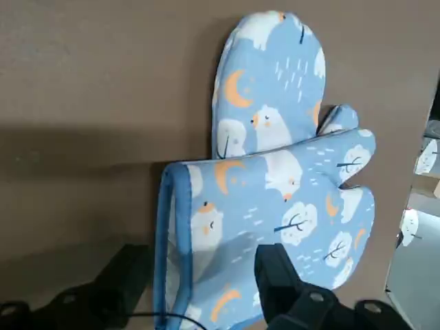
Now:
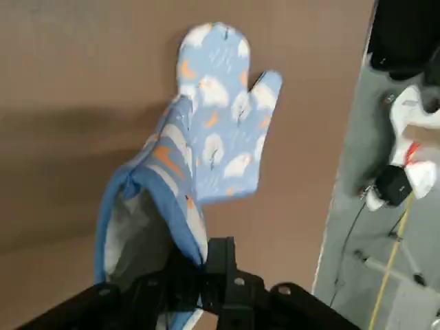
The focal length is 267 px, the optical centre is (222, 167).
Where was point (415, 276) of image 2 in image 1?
out of view
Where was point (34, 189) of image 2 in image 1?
out of view
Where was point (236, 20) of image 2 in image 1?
[306, 19]
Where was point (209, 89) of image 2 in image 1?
[265, 130]
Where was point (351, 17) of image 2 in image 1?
[429, 41]
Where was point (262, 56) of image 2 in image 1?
[334, 81]
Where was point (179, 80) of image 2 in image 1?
[221, 108]
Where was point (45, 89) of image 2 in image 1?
out of view
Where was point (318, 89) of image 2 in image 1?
[388, 135]
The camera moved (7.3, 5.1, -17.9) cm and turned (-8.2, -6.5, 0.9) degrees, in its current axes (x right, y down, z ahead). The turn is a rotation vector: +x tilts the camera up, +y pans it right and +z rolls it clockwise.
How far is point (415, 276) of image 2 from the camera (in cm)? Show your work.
Same point in image 1: out of view, so can't triangulate
Depth by eye ≈ 198.7 cm
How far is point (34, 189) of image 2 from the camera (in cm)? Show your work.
Same point in image 1: out of view, so can't triangulate
Depth by eye ≈ 33.0 cm
